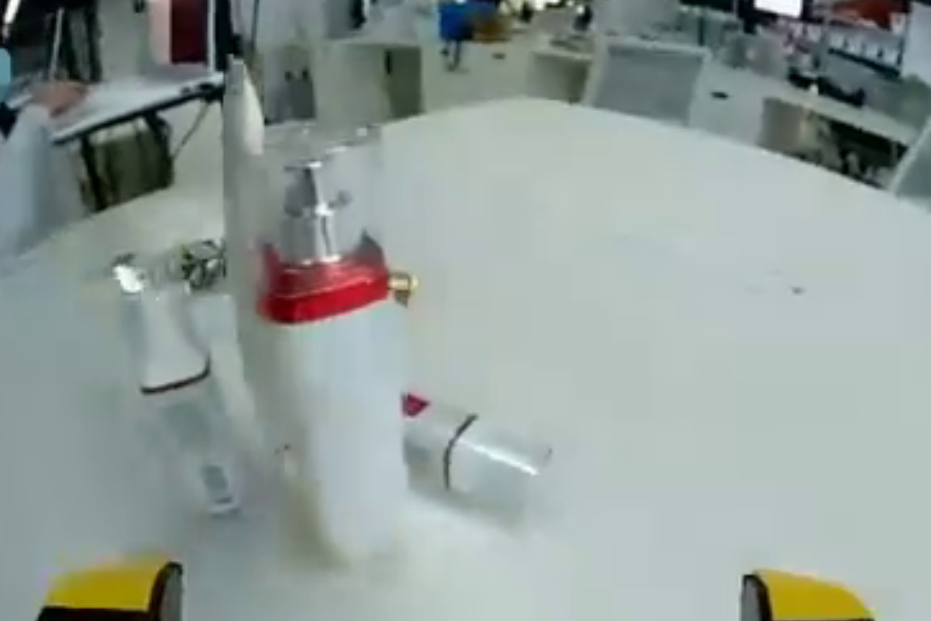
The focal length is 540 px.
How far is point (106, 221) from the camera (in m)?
0.573
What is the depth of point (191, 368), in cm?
18.1
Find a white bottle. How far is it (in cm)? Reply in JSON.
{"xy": [332, 314], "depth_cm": 14.5}
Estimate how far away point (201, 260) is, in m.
0.455
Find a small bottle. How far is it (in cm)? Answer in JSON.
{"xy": [178, 375], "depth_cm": 17.9}
